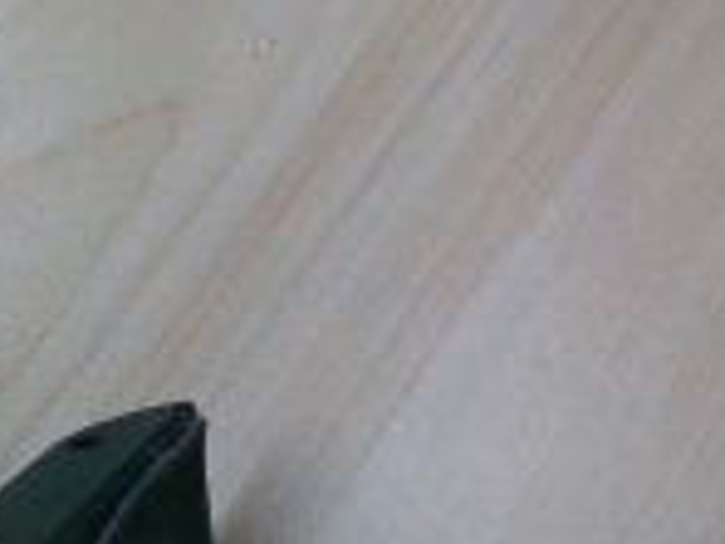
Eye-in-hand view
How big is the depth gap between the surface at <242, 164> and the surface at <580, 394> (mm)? around 25 millimetres
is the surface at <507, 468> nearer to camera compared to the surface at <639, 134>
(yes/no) yes
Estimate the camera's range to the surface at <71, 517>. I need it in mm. around 74 millimetres
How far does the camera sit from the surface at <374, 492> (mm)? around 109 millimetres
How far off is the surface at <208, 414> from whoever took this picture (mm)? around 117 millimetres
